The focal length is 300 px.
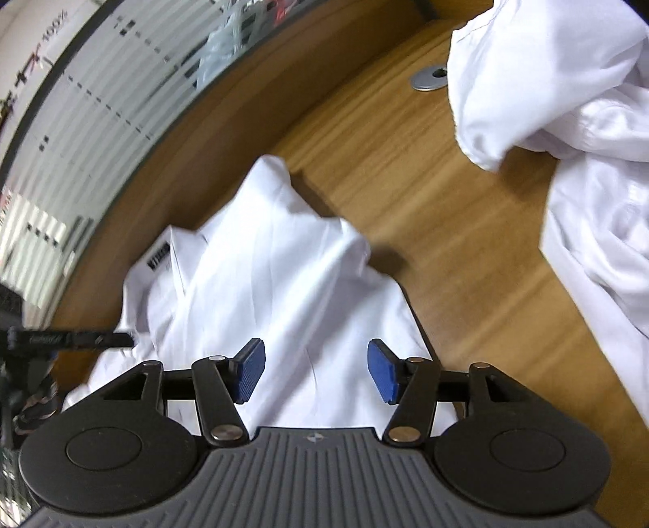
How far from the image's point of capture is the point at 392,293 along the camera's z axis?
0.829 ft

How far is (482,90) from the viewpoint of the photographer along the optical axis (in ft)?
0.649

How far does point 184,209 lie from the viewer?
0.498 metres

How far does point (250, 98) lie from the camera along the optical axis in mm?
437

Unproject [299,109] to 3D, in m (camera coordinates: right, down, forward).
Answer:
(-0.028, -0.279, 0.483)

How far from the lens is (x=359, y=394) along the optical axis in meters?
0.220

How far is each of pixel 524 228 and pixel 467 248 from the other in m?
0.055

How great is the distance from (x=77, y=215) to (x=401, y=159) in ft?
1.665

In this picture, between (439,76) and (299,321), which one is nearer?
(299,321)

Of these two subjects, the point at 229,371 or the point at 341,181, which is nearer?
the point at 229,371

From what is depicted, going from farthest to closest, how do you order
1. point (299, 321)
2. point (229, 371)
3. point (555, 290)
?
point (299, 321) → point (555, 290) → point (229, 371)

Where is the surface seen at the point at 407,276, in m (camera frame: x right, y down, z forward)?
(0.080, 0.006, 0.259)

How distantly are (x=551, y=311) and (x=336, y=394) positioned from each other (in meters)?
0.180

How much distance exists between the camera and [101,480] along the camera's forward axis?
3.8 centimetres

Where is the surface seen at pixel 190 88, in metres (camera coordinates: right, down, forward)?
(-0.203, -0.296, 0.404)

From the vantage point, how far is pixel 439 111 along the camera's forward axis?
0.321 m

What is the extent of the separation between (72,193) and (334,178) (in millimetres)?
426

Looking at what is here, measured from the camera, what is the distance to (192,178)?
47.4cm

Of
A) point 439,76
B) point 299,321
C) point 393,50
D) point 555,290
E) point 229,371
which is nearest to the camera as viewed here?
point 229,371

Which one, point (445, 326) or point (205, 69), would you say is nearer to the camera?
point (445, 326)

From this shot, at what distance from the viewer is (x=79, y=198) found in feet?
1.267

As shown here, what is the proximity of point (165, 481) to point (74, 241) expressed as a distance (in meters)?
0.548

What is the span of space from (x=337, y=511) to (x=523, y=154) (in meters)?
0.319
